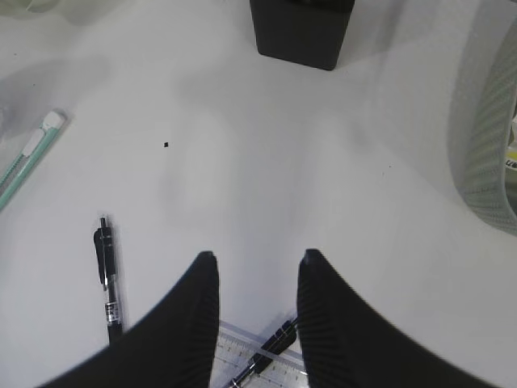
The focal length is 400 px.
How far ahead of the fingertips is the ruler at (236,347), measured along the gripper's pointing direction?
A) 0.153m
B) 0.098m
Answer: A)
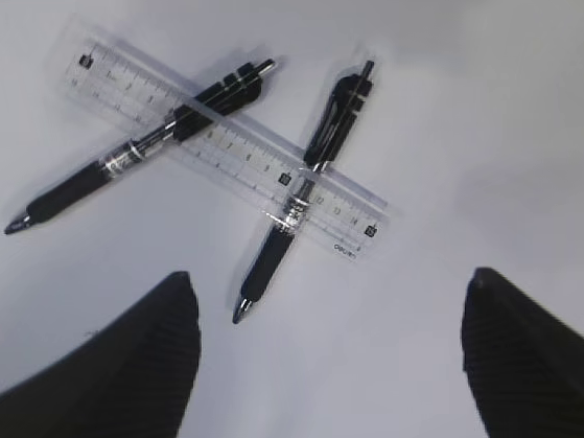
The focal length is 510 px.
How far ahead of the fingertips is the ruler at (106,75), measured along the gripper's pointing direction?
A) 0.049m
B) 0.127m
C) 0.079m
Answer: B)
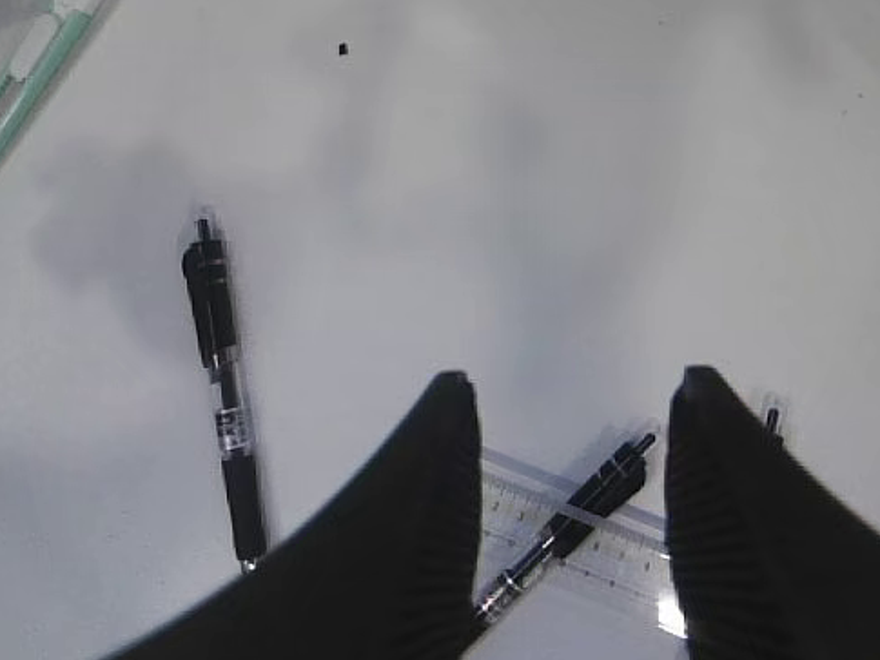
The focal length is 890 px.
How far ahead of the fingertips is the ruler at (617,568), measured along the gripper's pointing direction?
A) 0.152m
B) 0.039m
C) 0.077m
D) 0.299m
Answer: A)
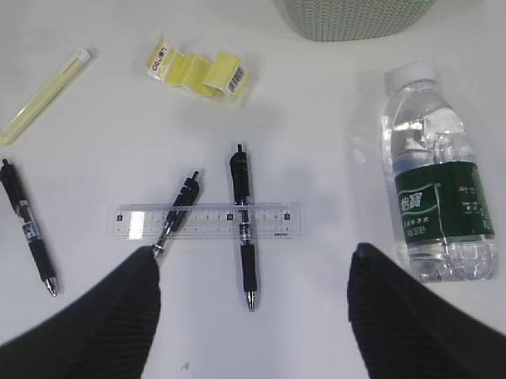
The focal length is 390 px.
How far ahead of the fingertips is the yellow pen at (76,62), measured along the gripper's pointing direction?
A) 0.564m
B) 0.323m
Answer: B)
